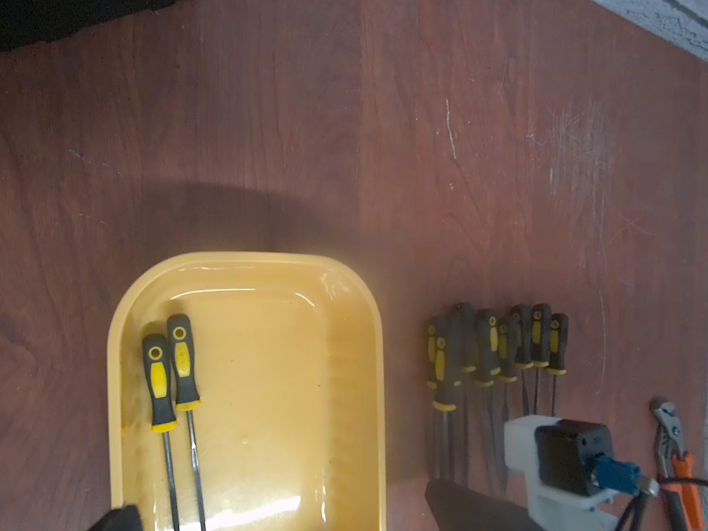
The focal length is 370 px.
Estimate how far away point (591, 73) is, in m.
0.436
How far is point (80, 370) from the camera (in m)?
0.240
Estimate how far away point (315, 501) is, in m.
0.300
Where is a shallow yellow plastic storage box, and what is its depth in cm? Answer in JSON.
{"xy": [284, 313], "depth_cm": 29.1}
